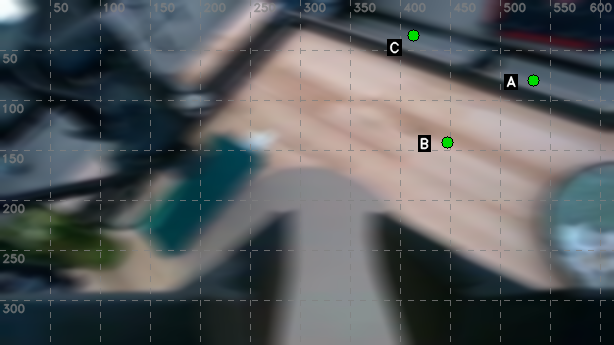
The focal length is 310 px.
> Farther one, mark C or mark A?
mark C
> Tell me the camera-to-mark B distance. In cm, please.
around 51.3 centimeters
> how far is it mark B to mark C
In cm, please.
around 143.6 centimeters
